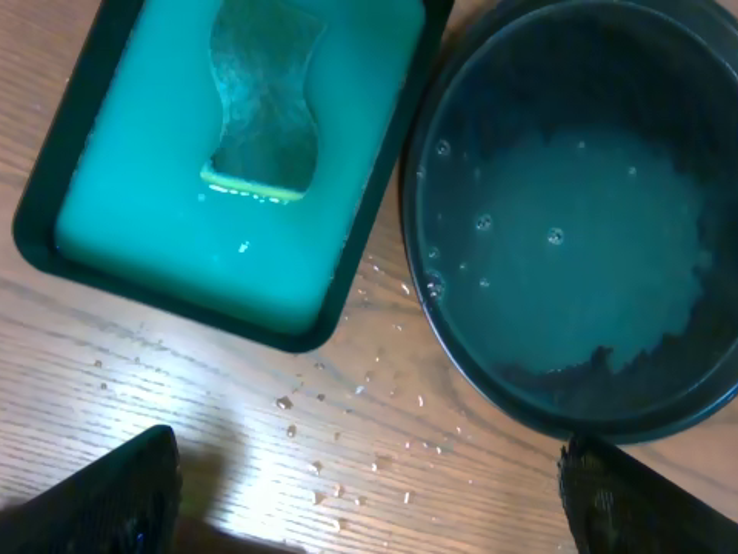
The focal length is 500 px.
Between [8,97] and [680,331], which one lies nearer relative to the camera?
[8,97]

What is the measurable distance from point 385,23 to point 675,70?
0.242 metres

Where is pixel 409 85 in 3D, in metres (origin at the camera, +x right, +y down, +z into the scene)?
(0.029, -0.134, 0.350)

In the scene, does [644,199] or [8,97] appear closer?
[8,97]

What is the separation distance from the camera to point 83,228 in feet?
1.006

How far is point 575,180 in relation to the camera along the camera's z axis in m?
0.386

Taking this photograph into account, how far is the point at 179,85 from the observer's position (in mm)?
316

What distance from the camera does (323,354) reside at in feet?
1.145

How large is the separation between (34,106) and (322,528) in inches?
13.14

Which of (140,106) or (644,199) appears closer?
(140,106)

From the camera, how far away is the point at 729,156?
415mm

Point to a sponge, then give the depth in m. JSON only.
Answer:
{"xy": [260, 106], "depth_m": 0.310}

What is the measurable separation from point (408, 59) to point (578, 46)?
13.9cm

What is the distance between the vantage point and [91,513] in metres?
0.067

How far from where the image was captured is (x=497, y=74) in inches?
14.41

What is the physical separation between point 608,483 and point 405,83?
32.1 centimetres

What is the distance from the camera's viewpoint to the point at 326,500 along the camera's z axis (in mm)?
353

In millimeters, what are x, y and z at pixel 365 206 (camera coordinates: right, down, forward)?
(-3, -48, 344)
